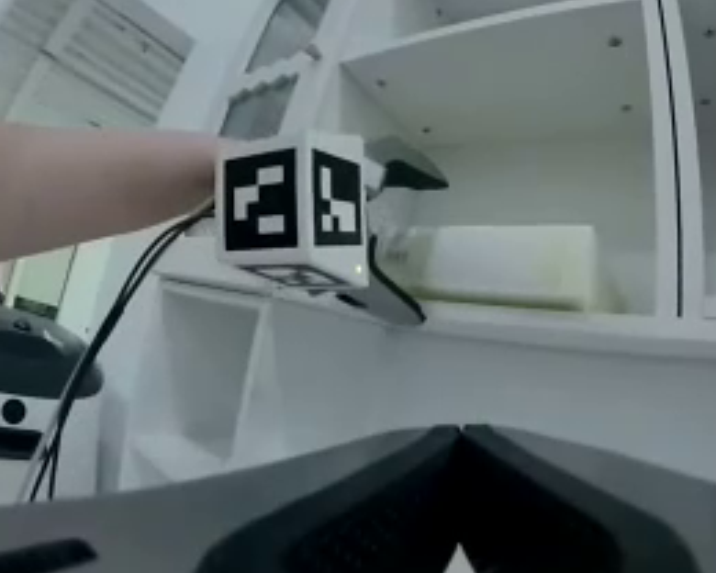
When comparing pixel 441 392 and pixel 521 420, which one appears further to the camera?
pixel 441 392

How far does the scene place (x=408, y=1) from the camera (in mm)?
620

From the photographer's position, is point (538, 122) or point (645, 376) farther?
point (538, 122)

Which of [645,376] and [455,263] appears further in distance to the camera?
[645,376]

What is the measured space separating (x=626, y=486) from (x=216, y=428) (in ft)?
2.477

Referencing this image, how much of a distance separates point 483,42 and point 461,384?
0.452 metres

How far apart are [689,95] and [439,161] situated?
44.9 centimetres

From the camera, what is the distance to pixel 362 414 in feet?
2.026

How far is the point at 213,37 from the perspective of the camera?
5.180 ft

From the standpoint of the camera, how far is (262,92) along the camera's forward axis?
1.991 feet

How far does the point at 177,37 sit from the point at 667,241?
2180mm

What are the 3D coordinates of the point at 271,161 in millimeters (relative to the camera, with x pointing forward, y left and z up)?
(215, 47, 64)

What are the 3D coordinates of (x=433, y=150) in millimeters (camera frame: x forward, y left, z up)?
(678, -125, 233)

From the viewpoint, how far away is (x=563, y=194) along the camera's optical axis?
20.43 inches

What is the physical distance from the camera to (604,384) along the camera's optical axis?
453mm

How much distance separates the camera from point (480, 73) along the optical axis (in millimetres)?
459

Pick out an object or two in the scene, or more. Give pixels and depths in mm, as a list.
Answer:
- slab (497, 263): 316 mm

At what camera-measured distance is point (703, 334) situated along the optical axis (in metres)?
0.216
